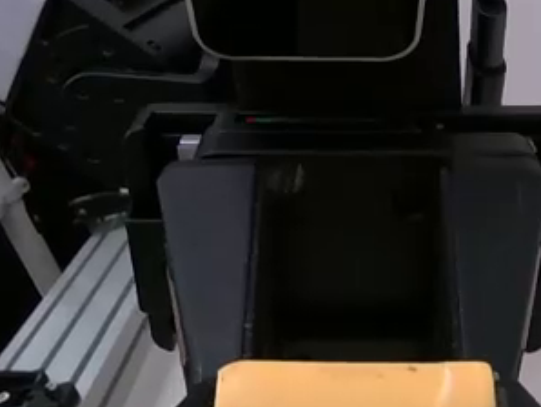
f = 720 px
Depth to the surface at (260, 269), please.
About 5.2 inches from the camera.
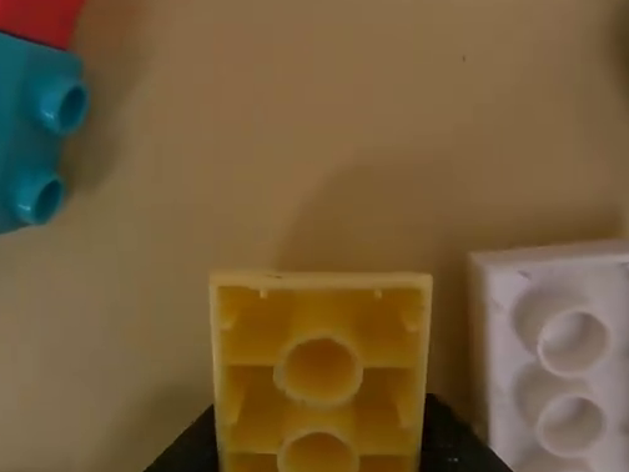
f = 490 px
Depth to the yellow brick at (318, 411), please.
About 3.0 inches from the camera.
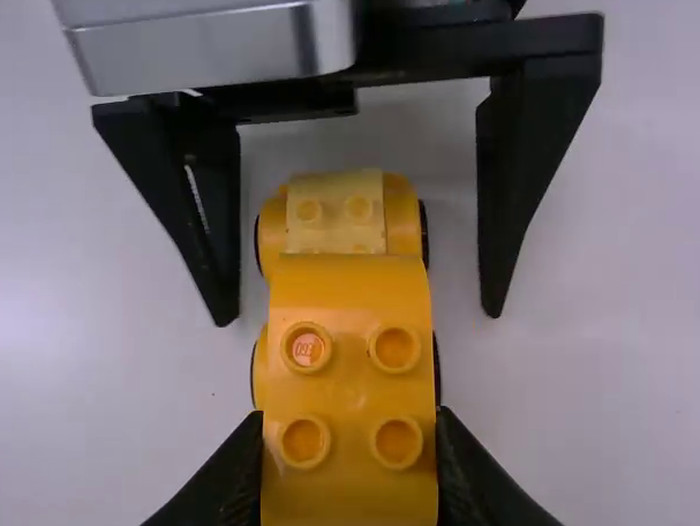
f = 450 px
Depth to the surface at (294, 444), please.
About 3.1 inches from the camera.
